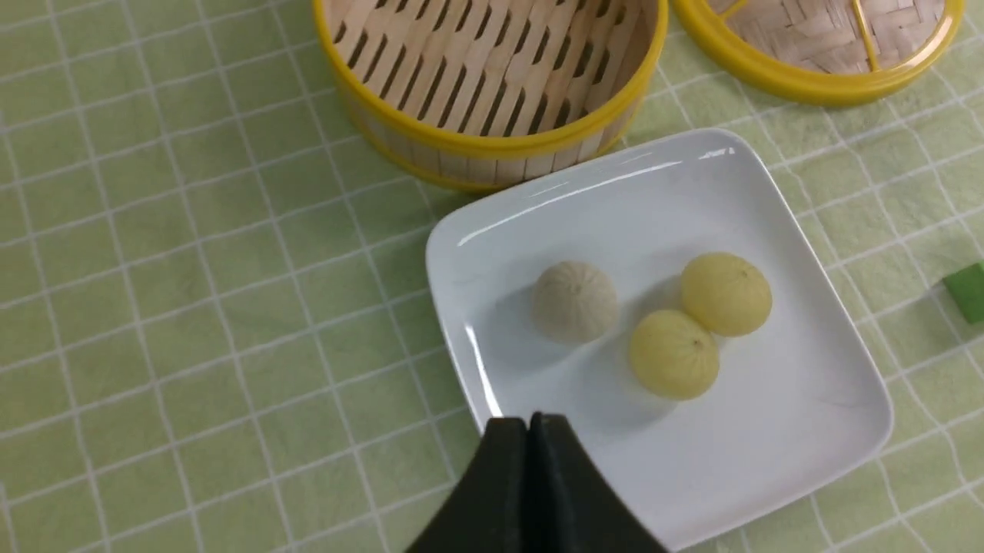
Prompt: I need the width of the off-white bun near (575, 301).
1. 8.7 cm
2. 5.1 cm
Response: 2

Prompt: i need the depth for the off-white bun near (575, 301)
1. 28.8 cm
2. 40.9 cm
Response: 2

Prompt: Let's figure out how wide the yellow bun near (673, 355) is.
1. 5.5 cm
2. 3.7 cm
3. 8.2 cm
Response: 1

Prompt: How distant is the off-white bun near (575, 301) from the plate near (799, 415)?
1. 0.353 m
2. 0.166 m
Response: 2

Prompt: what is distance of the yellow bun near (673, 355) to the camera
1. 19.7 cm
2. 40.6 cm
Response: 2

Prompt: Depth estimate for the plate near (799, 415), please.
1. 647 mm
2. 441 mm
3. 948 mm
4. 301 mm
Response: 2

